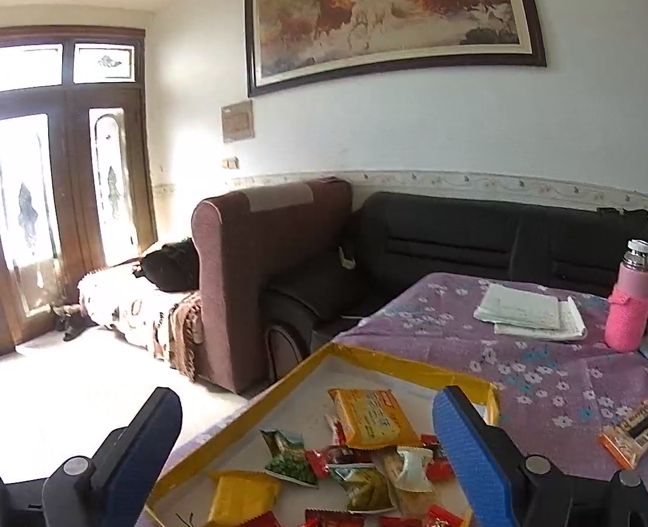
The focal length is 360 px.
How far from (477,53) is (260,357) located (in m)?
1.891

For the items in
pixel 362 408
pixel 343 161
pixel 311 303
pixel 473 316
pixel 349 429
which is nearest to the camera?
pixel 349 429

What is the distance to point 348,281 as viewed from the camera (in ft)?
5.401

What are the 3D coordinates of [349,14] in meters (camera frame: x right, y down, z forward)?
(0.174, -1.519, 1.820)

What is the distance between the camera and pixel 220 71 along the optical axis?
245.6 cm

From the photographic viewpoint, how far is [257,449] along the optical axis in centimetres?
31.9

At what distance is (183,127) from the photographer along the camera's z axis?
280.3cm

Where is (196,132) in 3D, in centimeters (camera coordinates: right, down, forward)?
(-104.2, -109.9, 273.7)

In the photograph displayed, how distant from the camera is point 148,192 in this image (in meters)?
3.118

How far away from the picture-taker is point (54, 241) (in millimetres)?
2362

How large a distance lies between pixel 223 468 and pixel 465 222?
1.570 meters

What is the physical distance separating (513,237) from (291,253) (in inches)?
40.60

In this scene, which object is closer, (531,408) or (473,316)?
(531,408)

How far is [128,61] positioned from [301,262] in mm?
2778

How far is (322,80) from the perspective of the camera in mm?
2034

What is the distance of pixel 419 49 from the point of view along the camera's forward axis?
1.677 meters

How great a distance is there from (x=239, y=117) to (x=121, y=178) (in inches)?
50.95

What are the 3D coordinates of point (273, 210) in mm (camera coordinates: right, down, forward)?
(-217, -229, 1549)

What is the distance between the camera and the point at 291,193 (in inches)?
65.70

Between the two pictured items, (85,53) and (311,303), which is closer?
(311,303)

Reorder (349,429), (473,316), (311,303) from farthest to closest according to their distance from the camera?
(311,303) > (473,316) > (349,429)

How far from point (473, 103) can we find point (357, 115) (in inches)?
26.85

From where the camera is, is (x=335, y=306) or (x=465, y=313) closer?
(x=465, y=313)
